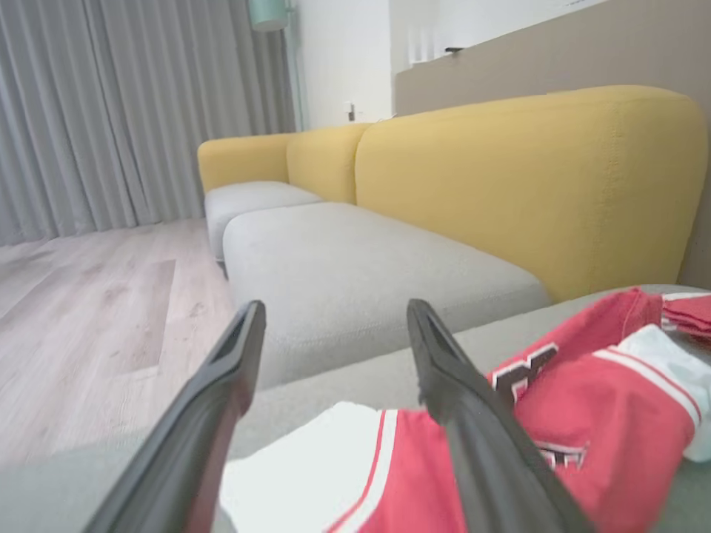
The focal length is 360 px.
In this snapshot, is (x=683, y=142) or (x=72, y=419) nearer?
(x=683, y=142)

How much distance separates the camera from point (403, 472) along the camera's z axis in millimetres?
243

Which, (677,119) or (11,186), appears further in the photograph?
(11,186)

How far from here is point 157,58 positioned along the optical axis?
9.400ft

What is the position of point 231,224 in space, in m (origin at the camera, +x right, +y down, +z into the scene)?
(-0.471, -0.159, 1.358)

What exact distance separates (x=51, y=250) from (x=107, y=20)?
181.7 cm

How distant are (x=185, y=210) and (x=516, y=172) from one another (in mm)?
3101

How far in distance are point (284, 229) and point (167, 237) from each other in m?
1.93

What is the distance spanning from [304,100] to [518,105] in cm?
257.0

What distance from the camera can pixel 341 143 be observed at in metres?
1.71

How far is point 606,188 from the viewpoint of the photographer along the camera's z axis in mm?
663

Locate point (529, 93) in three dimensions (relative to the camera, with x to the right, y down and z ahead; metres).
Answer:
(0.520, -0.516, 1.120)

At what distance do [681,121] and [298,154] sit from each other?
1.98 metres

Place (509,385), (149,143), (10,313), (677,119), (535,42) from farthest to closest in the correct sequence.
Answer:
(149,143)
(10,313)
(535,42)
(677,119)
(509,385)

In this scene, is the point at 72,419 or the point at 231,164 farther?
the point at 231,164

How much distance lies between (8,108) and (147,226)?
1.29 metres

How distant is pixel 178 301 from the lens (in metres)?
1.51

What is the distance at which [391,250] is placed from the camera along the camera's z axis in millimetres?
816

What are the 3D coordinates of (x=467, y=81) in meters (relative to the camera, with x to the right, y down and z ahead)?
(0.404, -0.668, 1.352)

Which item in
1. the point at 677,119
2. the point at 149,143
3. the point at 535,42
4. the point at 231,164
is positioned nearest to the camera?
the point at 677,119

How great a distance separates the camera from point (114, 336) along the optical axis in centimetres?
124.2

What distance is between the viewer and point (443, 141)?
1.04 m

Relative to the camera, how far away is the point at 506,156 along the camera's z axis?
832 millimetres
